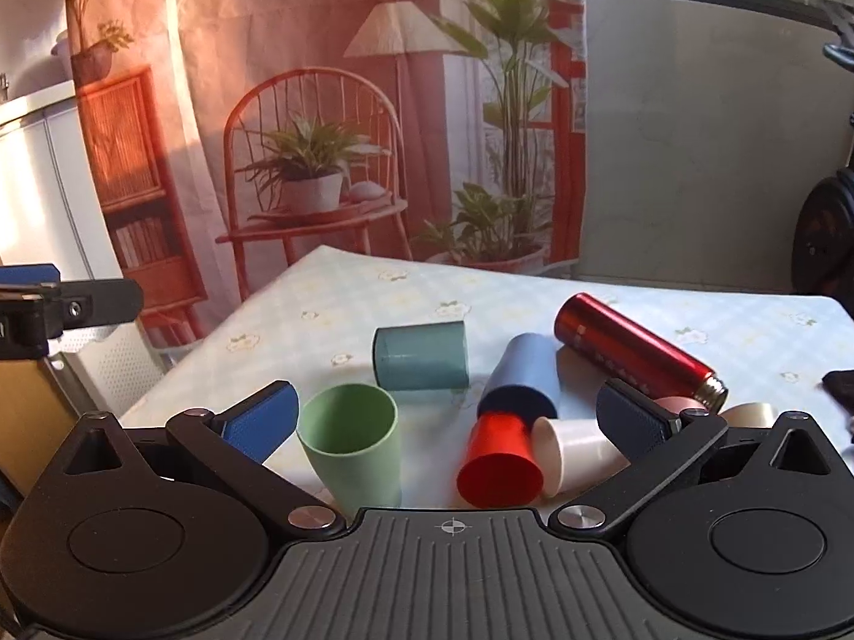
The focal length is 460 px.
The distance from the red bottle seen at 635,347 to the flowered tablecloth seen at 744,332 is 21.7 centimeters.
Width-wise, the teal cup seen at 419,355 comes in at 6.9 centimeters.
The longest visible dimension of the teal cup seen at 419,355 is 9.7 centimeters.
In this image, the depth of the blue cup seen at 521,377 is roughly 37.9 centimeters.
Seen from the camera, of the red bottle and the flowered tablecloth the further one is the flowered tablecloth.
